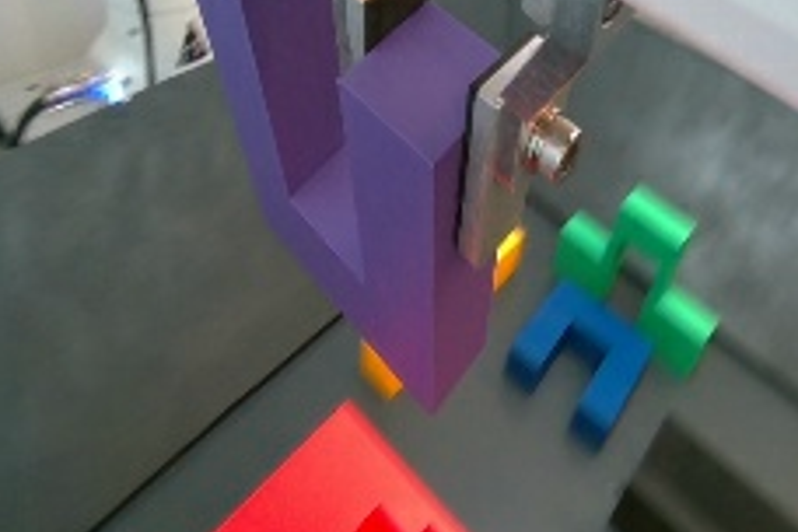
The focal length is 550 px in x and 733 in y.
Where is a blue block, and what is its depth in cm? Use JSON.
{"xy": [568, 316], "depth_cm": 52.4}
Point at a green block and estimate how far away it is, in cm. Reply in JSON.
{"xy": [586, 257], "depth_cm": 56.8}
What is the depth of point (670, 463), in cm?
45.7
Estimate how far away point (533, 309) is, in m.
0.57
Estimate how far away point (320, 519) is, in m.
0.36
